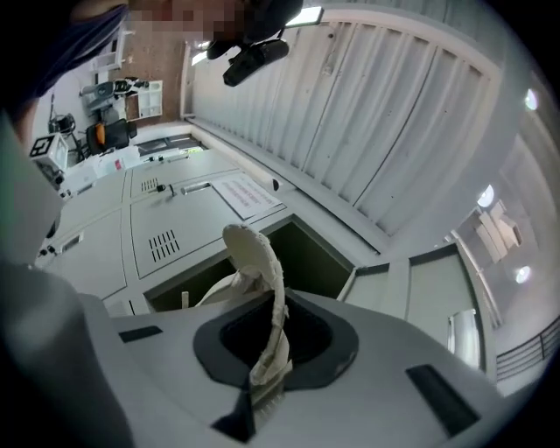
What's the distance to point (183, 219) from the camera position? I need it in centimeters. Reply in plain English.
In camera coordinates, point (183, 219) has a depth of 29.3 centimeters.

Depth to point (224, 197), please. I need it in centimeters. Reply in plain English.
Point (224, 197) has a depth from the camera of 38.5 centimeters.

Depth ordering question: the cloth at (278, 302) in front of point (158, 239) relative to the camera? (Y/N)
Y

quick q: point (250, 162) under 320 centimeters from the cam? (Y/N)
Y

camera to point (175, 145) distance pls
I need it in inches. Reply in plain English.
Along the camera's viewing axis, point (175, 145) is 95.3 inches out.

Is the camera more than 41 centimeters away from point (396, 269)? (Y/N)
N

